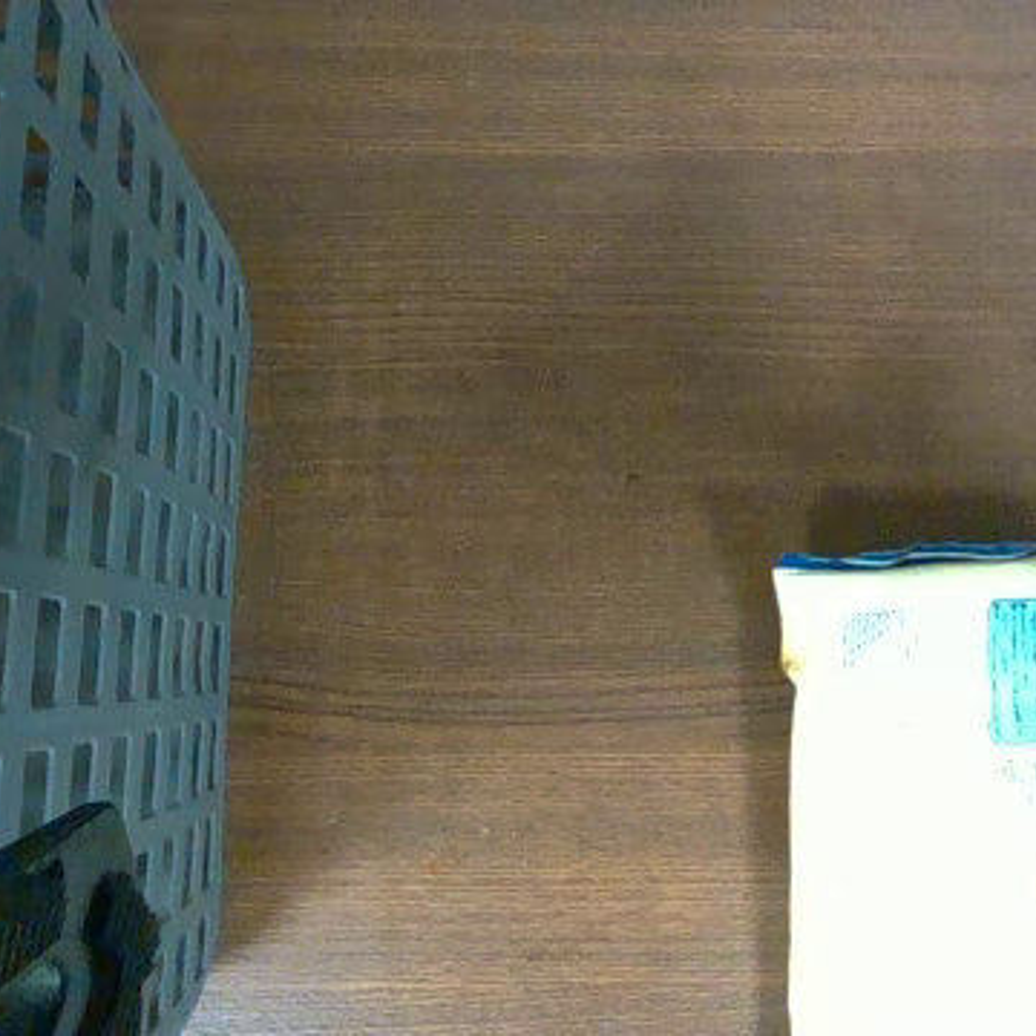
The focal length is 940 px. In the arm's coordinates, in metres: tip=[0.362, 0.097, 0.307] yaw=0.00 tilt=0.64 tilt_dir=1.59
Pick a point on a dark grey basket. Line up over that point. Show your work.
Dark grey basket: pixel (1, 680)
Spot straight below the gripper: (612, 732)
Gap right in the image ≈ -0.141 m
Gap up in the image ≈ 0.017 m
Image right, in the arm's axes = (cos(yaw), sin(yaw)) = (cos(0.00), sin(0.00)) = (1.000, 0.000)
Image up, in the arm's axes = (-sin(yaw), cos(yaw)) = (0.000, 1.000)
Move = gap right × image right + gap up × image up = -0.141 × (1.000, 0.000) + 0.017 × (0.000, 1.000) = (-0.141, 0.017) m
New position = tip + move = (0.362, 0.097) + (-0.141, 0.017) = (0.221, 0.114) m
Distance to move = √((-0.141)² + 0.017²) = 0.142 m
Already lined up (within 0.02 m)? 0.142 ≥ 0.02, so no
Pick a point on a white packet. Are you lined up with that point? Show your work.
White packet: pixel (928, 628)
Spot straight below the gripper: (612, 732)
Gap right in the image ≈ 0.129 m
Gap up in the image ≈ 0.044 m
Image right, in the arm's axes = (cos(yaw), sin(yaw)) = (cos(0.00), sin(0.00)) = (1.000, 0.000)
Image up, in the arm's axes = (-sin(yaw), cos(yaw)) = (0.000, 1.000)
Move = gap right × image right + gap up × image up = 0.129 × (1.000, 0.000) + 0.044 × (0.000, 1.000) = (0.129, 0.044) m
New position = tip + move = (0.362, 0.097) + (0.129, 0.044) = (0.491, 0.141) m
Distance to move = √(0.129² + 0.044²) = 0.136 m
Lined up (within 0.02 m)? 0.136 ≥ 0.02, so no
